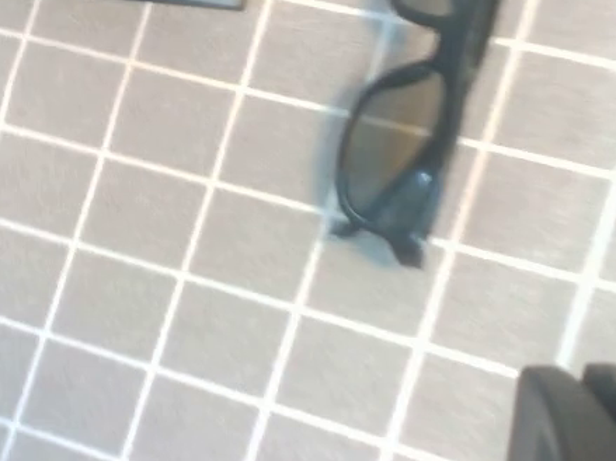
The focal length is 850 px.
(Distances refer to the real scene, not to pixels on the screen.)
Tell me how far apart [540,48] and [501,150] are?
0.131 ft

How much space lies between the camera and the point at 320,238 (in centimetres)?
33.1

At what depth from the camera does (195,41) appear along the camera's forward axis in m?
0.351

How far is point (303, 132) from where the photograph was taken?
0.338 m

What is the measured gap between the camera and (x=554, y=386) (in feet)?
0.360

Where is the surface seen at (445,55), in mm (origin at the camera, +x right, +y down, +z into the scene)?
(48, -61, 307)

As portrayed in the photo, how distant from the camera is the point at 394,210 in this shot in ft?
1.051

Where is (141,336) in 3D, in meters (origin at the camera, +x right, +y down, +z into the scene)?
(-0.067, 0.043, 0.338)

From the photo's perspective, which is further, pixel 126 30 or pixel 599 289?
pixel 126 30

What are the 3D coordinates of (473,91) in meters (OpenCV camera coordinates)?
(0.062, -0.052, 0.329)

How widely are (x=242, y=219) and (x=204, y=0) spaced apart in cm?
9.1

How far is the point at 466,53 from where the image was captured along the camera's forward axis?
312mm

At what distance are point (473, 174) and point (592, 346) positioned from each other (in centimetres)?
7.5

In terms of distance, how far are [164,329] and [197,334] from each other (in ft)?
0.045

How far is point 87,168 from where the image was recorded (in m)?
0.352

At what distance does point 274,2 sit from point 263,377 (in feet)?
0.492

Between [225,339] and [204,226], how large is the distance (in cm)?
4.7

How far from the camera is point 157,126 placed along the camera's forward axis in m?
0.349

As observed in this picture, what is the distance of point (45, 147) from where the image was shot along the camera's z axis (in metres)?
0.356
